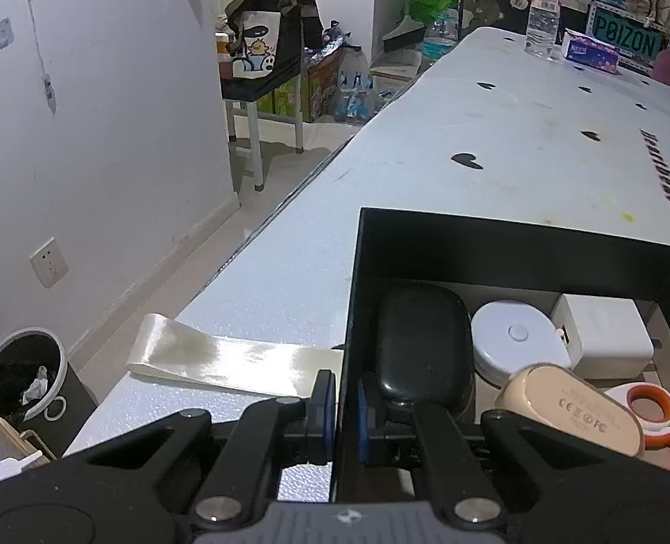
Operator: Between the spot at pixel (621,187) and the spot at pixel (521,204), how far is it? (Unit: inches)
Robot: Roughly 5.8 in.
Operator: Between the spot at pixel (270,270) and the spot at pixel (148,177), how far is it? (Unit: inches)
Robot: Roughly 39.2 in.
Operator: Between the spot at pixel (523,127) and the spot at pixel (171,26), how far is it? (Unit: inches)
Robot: Roughly 37.7 in.
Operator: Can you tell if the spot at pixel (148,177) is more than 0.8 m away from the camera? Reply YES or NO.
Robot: YES
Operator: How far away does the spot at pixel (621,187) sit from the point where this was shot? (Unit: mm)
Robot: 374 mm, roughly.
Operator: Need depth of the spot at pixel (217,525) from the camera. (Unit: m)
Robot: That's 0.054 m.
